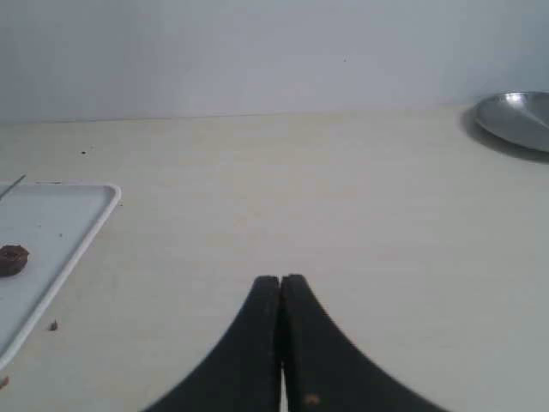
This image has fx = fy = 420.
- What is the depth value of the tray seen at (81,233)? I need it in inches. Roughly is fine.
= 17
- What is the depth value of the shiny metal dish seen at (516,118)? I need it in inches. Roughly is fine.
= 23
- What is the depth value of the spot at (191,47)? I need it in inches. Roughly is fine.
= 24
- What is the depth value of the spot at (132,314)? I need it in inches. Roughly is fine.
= 14
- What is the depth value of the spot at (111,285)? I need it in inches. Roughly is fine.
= 15
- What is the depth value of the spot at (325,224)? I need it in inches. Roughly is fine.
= 17
